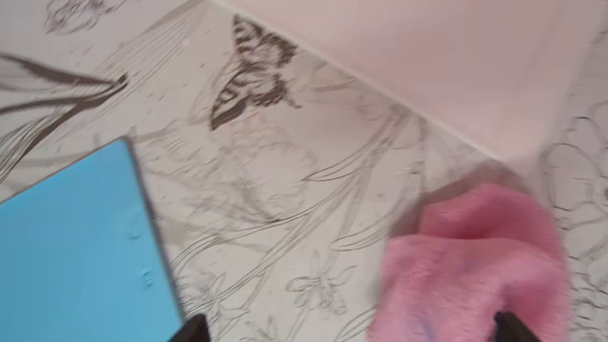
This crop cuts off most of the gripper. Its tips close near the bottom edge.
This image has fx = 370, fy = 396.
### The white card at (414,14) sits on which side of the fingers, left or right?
Confirmed: right.

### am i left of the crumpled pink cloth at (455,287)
yes

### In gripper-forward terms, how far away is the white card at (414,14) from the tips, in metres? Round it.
Approximately 0.20m.

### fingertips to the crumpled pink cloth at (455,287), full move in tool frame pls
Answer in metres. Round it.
It's 0.05m to the right, 0.06m down and 0.07m forward.

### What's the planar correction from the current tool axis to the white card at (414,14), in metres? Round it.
The alignment correction needed for the white card at (414,14) in the gripper frame is 0.04m to the right and 0.04m up.

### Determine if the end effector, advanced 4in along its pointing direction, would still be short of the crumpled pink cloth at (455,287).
no

